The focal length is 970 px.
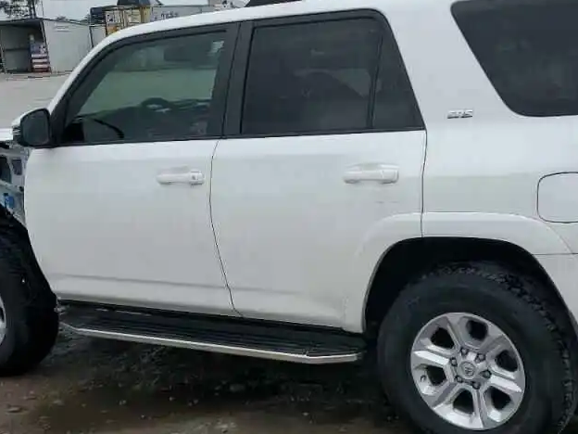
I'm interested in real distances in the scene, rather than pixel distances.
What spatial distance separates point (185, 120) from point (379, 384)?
164cm

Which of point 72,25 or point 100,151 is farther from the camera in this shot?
point 72,25

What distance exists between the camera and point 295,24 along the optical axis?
425cm

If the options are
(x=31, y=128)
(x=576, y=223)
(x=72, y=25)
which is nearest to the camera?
(x=576, y=223)

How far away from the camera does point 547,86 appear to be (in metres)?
3.56

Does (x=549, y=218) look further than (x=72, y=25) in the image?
No

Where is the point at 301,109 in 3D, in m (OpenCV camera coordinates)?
(0.06, -0.46, 4.17)

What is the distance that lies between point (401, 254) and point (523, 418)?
32.3 inches

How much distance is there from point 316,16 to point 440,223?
111 cm

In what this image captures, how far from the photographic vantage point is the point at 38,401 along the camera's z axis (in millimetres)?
5140

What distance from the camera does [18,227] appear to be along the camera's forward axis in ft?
18.4

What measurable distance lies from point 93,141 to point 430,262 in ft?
6.16

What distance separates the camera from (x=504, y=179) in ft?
11.6

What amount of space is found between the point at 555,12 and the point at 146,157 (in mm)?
1988

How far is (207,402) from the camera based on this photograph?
4880 mm

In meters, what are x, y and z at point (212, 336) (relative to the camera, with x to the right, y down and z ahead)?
(-0.35, 0.55, 4.46)

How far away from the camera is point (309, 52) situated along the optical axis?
4.22m

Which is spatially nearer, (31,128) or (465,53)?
(465,53)

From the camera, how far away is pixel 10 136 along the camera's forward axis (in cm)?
549

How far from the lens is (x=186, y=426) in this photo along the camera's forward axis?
460 centimetres

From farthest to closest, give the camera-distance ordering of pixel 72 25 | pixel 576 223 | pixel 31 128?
pixel 72 25 > pixel 31 128 > pixel 576 223

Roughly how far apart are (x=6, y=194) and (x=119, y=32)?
1139 mm

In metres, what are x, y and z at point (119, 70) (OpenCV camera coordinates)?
(-0.83, -0.71, 4.88)
